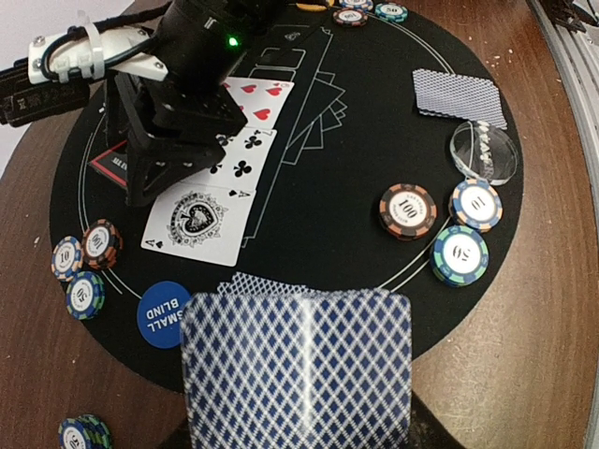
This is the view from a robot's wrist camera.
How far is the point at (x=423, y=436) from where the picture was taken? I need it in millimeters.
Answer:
62 mm
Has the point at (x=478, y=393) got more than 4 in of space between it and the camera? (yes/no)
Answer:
yes
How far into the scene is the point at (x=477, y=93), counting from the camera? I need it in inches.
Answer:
9.8 in
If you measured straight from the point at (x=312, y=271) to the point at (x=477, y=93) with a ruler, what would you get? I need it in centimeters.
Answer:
22.9 cm
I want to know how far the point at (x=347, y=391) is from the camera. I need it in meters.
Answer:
0.063 m
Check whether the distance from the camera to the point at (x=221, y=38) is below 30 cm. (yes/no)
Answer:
yes
